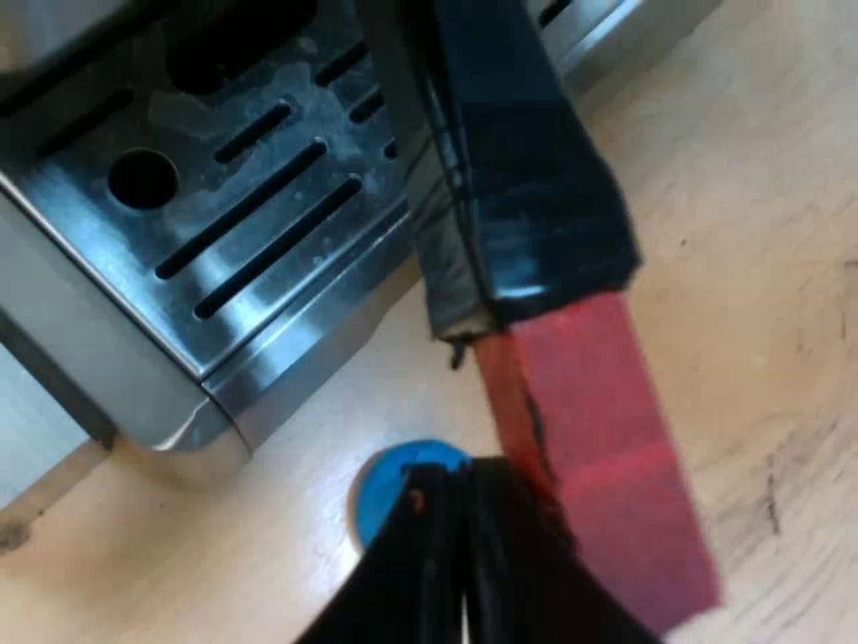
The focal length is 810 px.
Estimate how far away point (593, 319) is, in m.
0.11
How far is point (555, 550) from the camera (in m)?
0.09
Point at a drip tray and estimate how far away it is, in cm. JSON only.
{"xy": [241, 213], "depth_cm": 24.1}
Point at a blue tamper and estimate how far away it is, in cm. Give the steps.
Location: (382, 486)
Opposite edges: (349, 519), (441, 441)
Span in pixels = √((441 − 349)² + (519 − 441)²) = 121 px
Real span ≈ 4.3 cm
Depth = focal length × real span / span in pixels = 810 × 4.3 / 121 = 28.8 cm
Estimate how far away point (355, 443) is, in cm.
29.3
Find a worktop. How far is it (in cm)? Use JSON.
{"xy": [751, 188], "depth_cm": 37.0}
